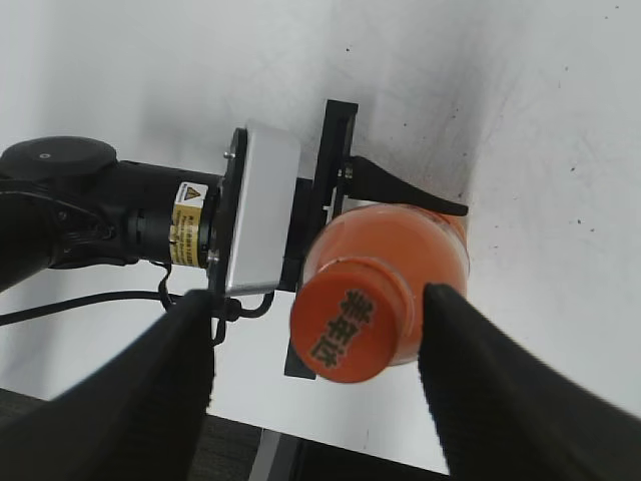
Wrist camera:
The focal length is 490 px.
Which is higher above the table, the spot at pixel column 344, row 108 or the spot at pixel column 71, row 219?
spot at pixel column 71, row 219
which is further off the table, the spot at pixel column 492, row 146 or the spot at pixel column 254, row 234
spot at pixel column 254, row 234
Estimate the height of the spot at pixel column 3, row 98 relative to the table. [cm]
0.0
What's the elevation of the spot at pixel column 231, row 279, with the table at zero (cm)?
17.4
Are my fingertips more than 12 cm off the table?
yes
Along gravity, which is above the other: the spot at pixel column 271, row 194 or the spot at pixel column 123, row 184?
spot at pixel column 271, row 194
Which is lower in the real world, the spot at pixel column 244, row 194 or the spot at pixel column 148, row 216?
spot at pixel column 148, row 216
